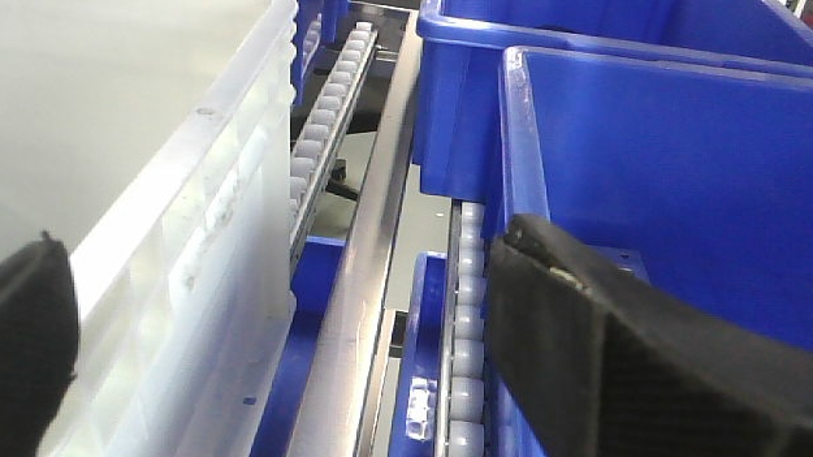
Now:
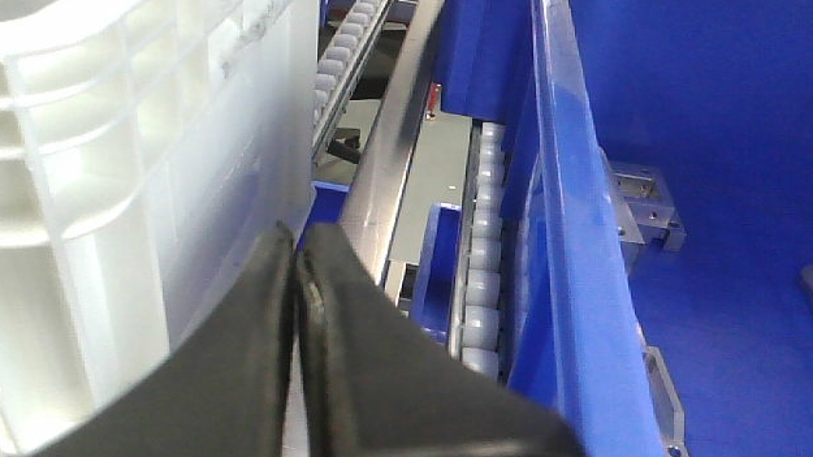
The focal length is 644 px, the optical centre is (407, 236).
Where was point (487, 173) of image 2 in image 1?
[467, 261]
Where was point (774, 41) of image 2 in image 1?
[745, 128]
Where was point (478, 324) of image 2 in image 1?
[463, 441]
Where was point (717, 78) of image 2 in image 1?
[691, 164]
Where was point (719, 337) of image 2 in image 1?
hidden
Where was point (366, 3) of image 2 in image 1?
[342, 71]
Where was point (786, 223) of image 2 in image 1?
[767, 301]
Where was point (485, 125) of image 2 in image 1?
[465, 205]
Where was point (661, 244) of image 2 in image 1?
hidden
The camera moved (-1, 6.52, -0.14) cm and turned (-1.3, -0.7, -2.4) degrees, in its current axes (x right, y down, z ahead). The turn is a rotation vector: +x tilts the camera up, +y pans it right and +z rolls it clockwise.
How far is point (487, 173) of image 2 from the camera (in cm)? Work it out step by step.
Same point in image 1: (467, 261)
Lens distortion: small
Without the rotation = (467, 261) rotated by (1.3, 0.7, 2.4) degrees = (474, 249)
Disparity in y = 249 - 173 = 76 px
Pixels from centre = 249 - 236 = 13 px
Depth = (focal length * move down - pixels from centre * move ahead) / disparity = (644 * 6.52 - 13 * (-0.14)) / 76 = (4198.88 - (-1.82)) / 76 = 4200.7 / 76 = 55.3 cm
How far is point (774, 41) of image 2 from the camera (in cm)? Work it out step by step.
Same point in image 1: (745, 128)
Lens distortion: small
Without the rotation = (745, 128) rotated by (1.3, 0.7, 2.4) degrees = (761, 127)
Disparity in y = 127 - 41 = 86 px
Pixels from centre = 127 - 236 = -109 px
Depth = (focal length * move down - pixels from centre * move ahead) / disparity = (644 * 6.52 - (-109) * (-0.14)) / 86 = (4198.88 - 15.26) / 86 = 4183.62 / 86 = 48.6 cm
